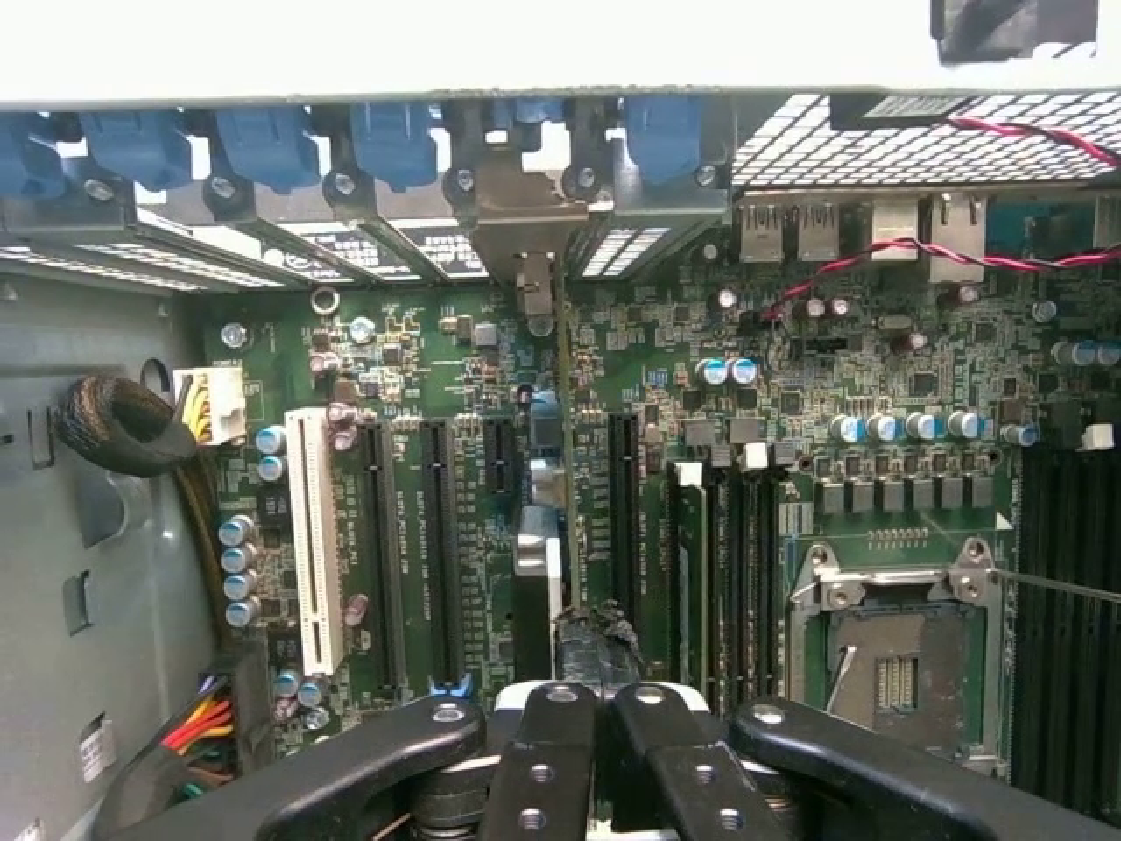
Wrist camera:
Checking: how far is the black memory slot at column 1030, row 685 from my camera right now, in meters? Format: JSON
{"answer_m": 0.244}

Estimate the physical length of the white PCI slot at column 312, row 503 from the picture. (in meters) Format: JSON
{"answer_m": 0.086}

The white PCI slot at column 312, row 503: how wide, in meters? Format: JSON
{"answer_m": 0.013}

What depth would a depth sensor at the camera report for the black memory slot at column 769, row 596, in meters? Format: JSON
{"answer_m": 0.236}

